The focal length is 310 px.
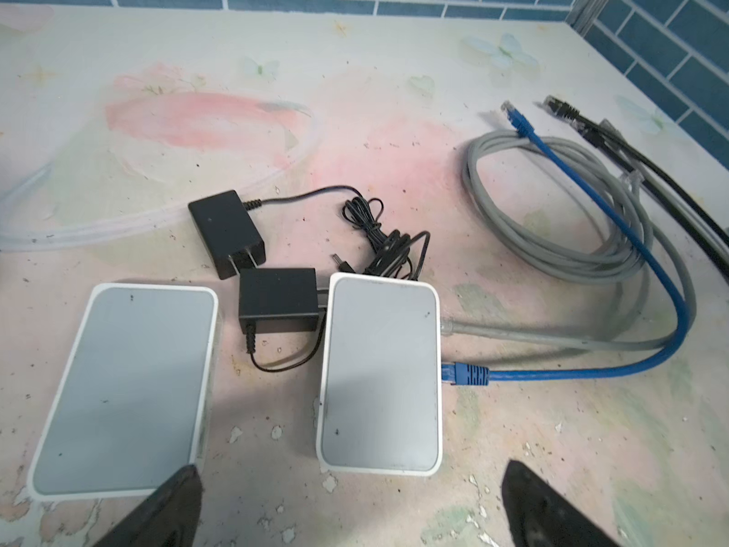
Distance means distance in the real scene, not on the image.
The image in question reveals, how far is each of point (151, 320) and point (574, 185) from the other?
42.7 cm

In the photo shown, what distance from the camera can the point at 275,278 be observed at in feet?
0.645

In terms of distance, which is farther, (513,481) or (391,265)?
(391,265)

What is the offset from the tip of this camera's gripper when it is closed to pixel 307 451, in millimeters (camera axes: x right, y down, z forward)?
(-29, 40, 83)

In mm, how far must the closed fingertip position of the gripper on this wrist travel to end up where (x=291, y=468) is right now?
97

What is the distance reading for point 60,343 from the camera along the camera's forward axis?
0.565 ft

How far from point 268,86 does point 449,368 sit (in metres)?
0.326

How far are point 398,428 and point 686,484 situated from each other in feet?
0.733

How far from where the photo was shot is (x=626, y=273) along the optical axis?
288 millimetres

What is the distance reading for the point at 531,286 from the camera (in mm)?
277

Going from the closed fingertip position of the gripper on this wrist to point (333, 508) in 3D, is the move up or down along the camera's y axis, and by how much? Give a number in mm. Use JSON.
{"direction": "down", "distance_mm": 65}

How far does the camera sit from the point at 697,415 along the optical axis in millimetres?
248

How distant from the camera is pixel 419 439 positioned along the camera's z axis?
16.3cm

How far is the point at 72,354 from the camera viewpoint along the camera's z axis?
152mm

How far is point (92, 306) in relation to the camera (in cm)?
16.6

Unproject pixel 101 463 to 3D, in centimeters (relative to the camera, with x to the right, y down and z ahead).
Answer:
(-12.5, 8.4, 13.2)

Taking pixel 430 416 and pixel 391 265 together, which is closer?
pixel 430 416

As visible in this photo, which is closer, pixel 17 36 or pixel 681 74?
pixel 17 36

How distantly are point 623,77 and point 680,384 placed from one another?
503mm

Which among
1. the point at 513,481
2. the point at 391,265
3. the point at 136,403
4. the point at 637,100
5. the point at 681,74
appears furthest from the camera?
the point at 681,74

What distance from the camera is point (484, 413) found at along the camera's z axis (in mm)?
209

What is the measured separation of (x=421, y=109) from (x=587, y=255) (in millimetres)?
232

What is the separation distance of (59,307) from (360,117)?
303 millimetres

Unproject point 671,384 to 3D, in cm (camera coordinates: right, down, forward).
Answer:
(25.0, 8.5, 25.7)

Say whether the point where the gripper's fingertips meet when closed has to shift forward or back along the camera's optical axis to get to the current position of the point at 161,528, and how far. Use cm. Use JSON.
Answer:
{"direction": "back", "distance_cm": 2.4}

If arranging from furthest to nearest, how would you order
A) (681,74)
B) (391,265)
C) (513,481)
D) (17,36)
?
(681,74), (17,36), (391,265), (513,481)

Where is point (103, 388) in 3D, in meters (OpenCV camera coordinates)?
(-0.135, 0.055, 0.147)
